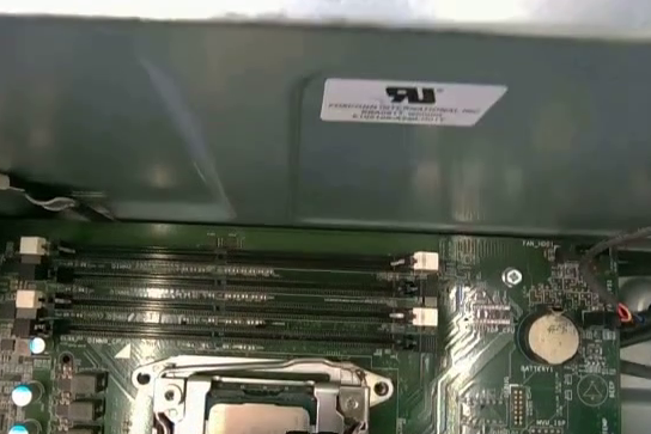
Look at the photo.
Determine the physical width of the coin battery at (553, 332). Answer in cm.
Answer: 2.1 cm
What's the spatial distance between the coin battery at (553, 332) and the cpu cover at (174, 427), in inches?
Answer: 6.0 in
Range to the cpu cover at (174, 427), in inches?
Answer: 7.2 in
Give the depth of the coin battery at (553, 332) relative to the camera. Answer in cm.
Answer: 18.3 cm
